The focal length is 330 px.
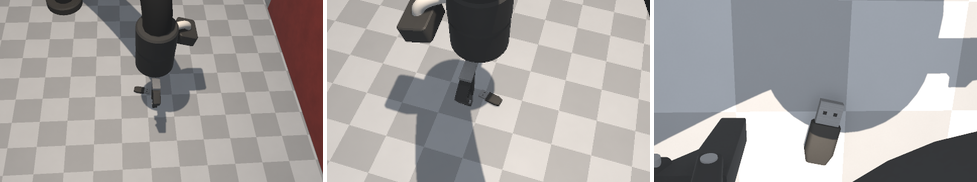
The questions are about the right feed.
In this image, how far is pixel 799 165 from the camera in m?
0.18

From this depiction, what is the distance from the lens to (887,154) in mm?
179

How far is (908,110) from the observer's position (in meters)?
0.17

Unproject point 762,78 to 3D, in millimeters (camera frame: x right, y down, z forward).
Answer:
(-26, -6, 158)

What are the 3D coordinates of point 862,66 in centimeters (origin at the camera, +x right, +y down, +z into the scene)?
(2.3, -1.2, 16.1)

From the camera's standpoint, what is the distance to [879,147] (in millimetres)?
177

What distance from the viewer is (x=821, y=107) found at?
160mm

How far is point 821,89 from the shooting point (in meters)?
0.16

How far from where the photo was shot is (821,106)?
0.524 feet

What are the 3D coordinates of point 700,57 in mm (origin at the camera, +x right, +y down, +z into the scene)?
(-55, -16, 152)

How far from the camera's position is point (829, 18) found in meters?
0.15

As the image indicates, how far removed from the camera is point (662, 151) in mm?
166
